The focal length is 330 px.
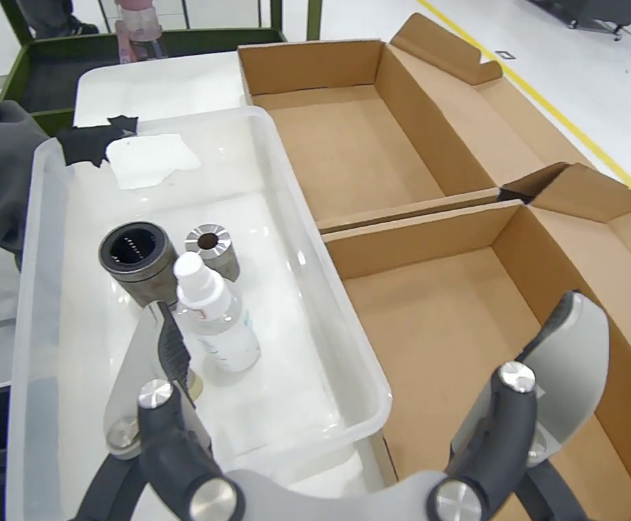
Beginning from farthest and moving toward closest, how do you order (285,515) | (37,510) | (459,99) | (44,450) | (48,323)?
(459,99) → (48,323) → (44,450) → (37,510) → (285,515)

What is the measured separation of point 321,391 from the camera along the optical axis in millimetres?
274

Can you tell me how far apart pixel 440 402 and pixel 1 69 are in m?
2.461

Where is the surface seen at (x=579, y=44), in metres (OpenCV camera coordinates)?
(2.138, -1.785, 2.428)

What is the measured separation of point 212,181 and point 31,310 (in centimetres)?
20.7

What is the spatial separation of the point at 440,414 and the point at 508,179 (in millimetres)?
262

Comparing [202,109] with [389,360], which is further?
[202,109]

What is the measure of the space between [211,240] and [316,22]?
0.577m

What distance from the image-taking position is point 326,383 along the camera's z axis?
0.911 ft

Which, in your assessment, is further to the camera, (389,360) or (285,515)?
(389,360)

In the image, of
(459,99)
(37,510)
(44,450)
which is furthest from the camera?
(459,99)

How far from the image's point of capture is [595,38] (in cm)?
257.7

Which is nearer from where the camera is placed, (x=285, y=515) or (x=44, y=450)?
(x=285, y=515)

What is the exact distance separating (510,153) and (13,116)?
0.676 meters

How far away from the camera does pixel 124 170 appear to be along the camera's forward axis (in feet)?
1.079

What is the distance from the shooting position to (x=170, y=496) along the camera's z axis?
0.064 metres

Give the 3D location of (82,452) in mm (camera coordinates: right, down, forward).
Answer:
(-176, 144, 245)

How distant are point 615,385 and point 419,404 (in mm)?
170

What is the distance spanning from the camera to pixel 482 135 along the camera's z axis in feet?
1.331

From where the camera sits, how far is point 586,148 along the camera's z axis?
1555mm

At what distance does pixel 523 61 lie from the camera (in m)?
2.083

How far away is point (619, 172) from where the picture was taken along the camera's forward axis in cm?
147.3

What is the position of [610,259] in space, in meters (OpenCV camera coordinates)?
(0.324, -0.003, 0.320)
